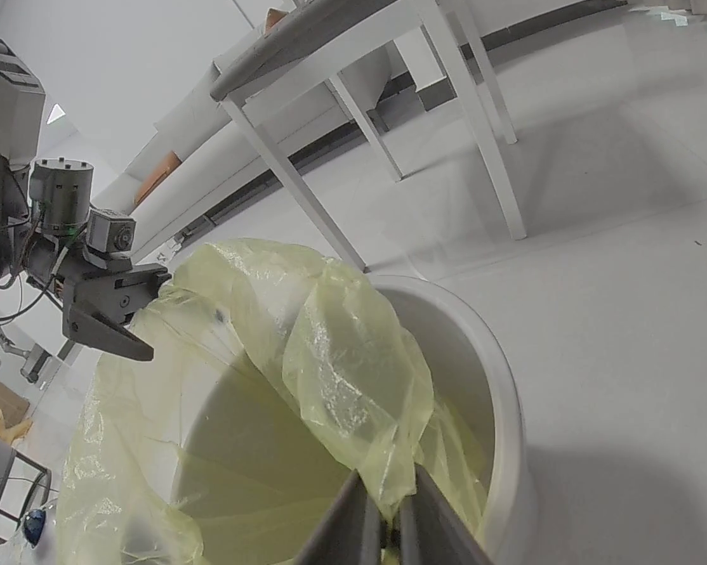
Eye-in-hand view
Operator: What distance separates the surface at (626,178) from the camera in inches?
Robot: 17.0
Operator: 18 in: is the surface at (589,453) farther than that from the camera?
Robot: No.
Operator: Let me know the depth of the surface at (413,232). Measure in inches.
Robot: 27.0
